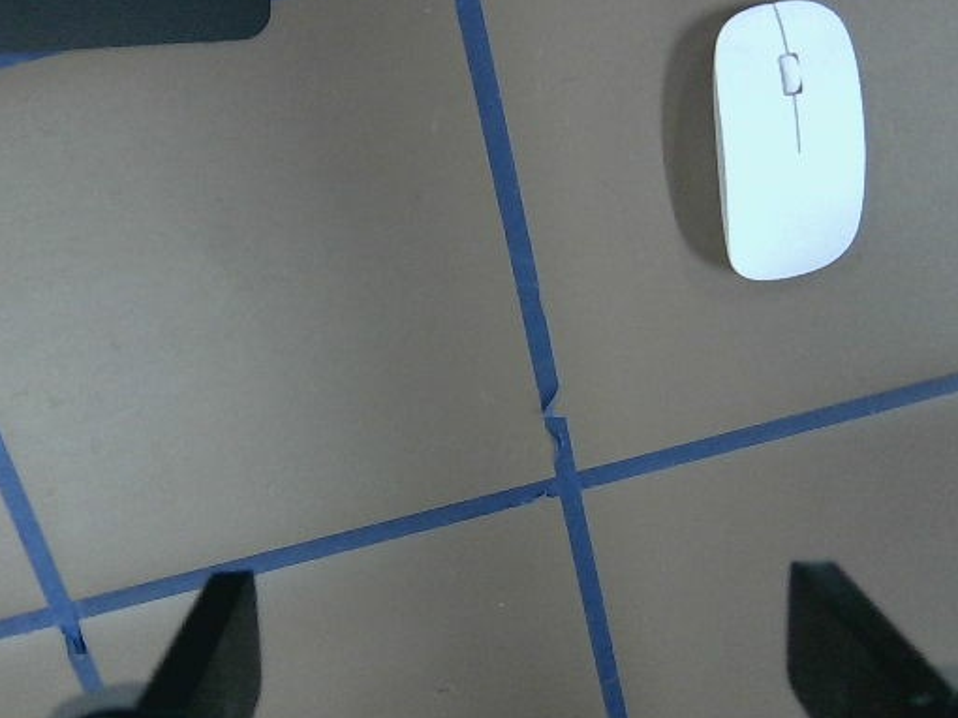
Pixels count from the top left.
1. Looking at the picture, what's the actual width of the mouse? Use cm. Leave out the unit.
6
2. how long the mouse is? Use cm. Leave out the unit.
11
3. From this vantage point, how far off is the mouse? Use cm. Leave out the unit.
33
